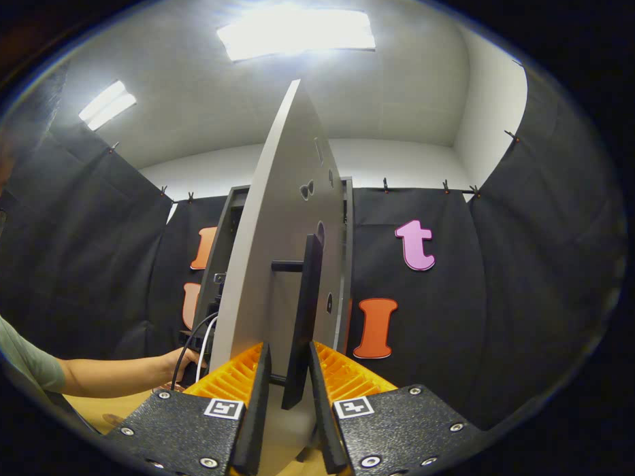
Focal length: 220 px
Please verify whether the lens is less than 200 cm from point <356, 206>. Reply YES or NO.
YES

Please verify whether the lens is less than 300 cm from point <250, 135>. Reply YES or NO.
YES

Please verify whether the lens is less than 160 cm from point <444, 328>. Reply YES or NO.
YES

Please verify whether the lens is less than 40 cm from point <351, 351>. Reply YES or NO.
NO

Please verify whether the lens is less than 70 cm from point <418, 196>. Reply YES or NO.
NO

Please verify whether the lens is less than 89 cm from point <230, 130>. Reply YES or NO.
NO

